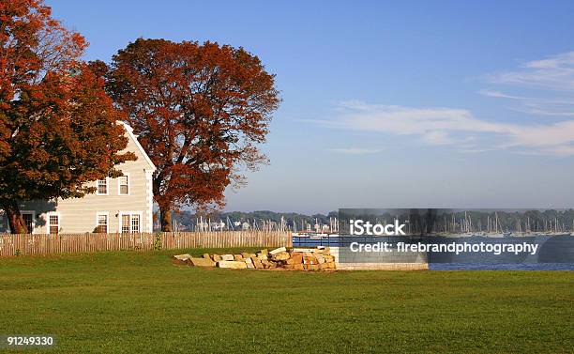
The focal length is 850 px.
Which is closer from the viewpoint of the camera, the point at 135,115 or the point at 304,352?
the point at 304,352

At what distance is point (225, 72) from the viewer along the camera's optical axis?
7031cm

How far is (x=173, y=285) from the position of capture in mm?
32312

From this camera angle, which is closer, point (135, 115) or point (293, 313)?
point (293, 313)

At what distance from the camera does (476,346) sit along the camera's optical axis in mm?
16406

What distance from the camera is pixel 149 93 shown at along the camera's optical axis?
227 ft

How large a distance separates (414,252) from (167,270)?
17463 millimetres

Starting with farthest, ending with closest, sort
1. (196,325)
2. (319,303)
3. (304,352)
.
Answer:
(319,303) → (196,325) → (304,352)

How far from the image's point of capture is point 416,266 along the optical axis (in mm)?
49781

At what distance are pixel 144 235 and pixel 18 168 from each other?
36.5ft

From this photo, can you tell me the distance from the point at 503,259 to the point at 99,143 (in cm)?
3724

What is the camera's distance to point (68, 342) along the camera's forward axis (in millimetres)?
17328

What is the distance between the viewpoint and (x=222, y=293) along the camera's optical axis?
28.5 meters

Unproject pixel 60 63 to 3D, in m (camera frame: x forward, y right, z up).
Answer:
(53.25, -14.18, 7.10)

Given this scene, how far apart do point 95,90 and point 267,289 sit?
87.0 ft

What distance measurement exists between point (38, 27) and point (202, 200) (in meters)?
22.8

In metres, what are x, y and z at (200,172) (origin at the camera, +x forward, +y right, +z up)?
(69.94, -7.13, 0.39)

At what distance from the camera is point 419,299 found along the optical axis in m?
25.8

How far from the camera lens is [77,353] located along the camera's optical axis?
16.0m

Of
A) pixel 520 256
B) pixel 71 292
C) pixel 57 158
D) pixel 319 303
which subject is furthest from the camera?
pixel 520 256

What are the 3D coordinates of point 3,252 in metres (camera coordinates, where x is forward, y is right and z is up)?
(50.88, -16.97, -4.49)

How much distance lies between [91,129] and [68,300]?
2613 centimetres
